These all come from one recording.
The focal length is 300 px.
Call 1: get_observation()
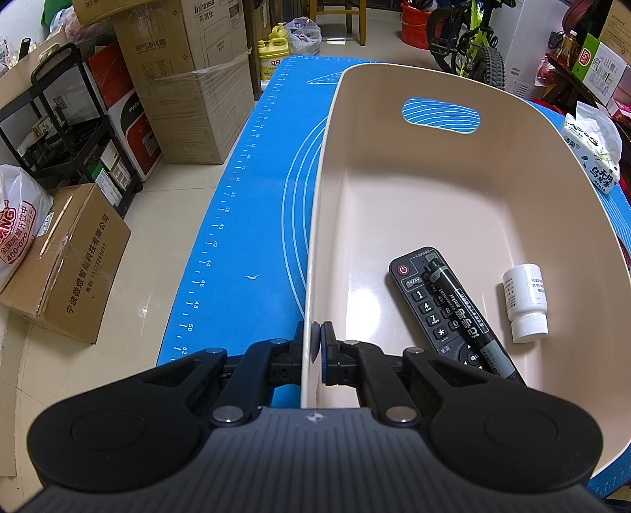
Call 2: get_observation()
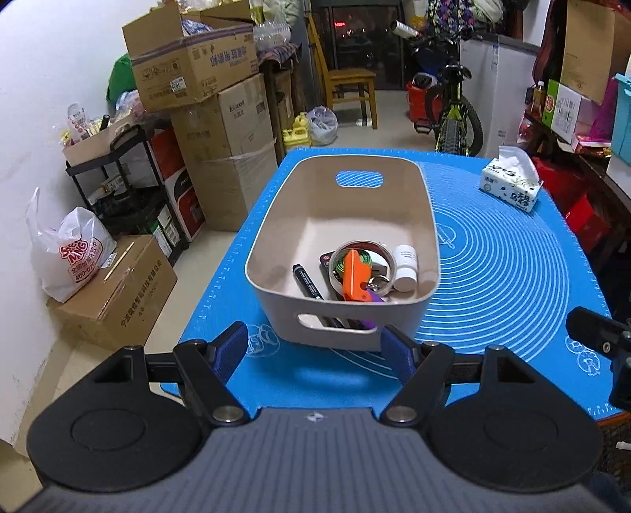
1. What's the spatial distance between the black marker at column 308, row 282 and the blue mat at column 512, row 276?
32.8 centimetres
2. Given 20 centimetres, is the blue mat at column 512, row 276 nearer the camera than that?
No
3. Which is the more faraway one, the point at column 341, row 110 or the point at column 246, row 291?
The point at column 341, row 110
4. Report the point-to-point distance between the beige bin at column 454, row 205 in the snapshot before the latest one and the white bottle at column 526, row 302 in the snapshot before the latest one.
12.9 centimetres
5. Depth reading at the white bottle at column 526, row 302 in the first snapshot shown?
19.0 centimetres
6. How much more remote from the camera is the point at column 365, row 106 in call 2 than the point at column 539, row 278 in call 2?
185.0 centimetres
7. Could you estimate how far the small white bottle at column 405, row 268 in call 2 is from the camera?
38.5 centimetres
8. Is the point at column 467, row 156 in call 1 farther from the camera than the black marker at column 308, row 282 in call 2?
No
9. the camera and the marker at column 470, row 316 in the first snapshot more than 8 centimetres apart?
Yes
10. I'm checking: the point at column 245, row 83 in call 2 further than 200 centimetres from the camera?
No
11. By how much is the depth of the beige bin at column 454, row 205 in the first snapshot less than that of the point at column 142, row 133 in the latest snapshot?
60.0 centimetres
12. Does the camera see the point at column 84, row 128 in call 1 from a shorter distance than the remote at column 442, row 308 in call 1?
No
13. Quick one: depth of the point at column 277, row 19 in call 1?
129.5 centimetres
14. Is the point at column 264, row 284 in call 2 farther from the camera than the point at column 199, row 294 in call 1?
Yes
